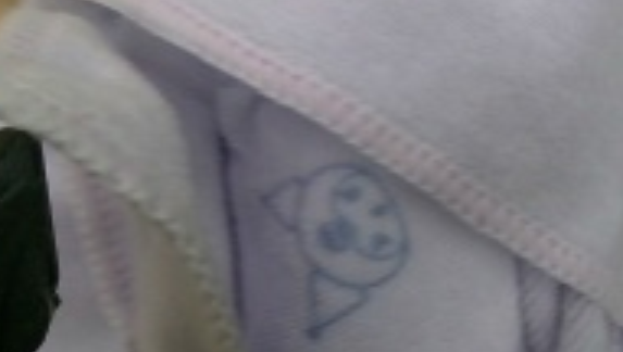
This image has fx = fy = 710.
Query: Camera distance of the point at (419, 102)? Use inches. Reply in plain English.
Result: The estimated depth of the point at (419, 102) from the camera is 3.7 in.
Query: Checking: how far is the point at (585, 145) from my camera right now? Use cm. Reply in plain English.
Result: The estimated depth of the point at (585, 145) from the camera is 10.1 cm.
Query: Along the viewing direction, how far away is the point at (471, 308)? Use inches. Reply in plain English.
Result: The range from the camera to the point at (471, 308) is 4.4 in.
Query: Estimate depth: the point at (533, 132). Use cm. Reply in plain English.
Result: The point at (533, 132) has a depth from the camera of 9.7 cm.
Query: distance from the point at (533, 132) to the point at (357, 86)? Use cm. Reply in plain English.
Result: The estimated distance from the point at (357, 86) to the point at (533, 132) is 2.6 cm.
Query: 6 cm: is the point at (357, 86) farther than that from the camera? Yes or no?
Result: Yes
